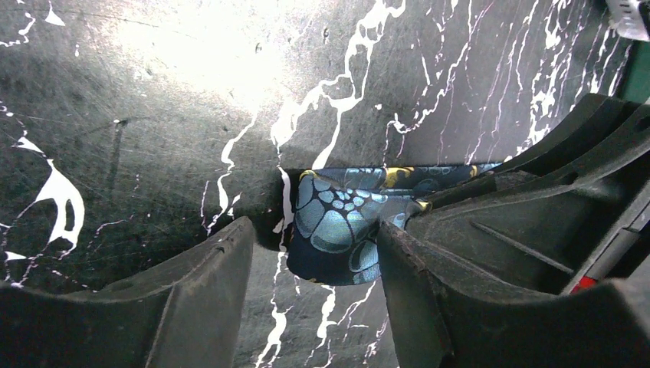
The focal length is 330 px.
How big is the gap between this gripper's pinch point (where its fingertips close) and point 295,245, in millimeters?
13

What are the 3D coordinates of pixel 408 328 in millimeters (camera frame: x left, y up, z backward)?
(-26, -41, -97)

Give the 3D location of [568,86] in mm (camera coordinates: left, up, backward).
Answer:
(-236, 95, -309)

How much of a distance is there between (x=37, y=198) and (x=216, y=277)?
0.07 metres

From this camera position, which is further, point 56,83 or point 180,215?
point 180,215

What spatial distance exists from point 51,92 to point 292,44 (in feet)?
0.29

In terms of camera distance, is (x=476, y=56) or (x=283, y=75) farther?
(x=476, y=56)

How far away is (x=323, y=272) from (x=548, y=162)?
0.14 m

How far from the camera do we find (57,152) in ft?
0.34

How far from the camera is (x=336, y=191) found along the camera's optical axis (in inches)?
5.61

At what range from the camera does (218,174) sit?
0.14 metres

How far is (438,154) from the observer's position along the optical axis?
0.717ft

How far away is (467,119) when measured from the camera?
22.8 centimetres

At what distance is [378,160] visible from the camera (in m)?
0.19

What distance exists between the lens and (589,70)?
32.9cm

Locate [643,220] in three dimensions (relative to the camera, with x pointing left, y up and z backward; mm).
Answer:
(-137, -14, -138)

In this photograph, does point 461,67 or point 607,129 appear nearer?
point 607,129

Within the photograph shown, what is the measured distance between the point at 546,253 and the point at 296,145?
0.427ft

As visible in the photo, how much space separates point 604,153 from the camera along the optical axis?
0.459 ft

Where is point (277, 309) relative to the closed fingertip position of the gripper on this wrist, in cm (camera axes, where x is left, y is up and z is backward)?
(2.0, -4.7, -2.5)

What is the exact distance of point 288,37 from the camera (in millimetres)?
140

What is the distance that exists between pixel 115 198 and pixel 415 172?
16.0 centimetres

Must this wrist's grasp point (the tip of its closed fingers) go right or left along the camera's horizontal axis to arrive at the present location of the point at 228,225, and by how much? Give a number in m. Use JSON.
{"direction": "left", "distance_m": 0.034}

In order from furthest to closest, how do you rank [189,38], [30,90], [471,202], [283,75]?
[471,202] > [283,75] > [189,38] > [30,90]

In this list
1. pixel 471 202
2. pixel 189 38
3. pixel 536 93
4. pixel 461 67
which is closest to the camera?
pixel 189 38

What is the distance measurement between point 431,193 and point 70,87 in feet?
0.61

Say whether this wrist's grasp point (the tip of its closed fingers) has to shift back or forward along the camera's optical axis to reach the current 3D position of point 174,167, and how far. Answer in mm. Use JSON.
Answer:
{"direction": "back", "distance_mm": 23}
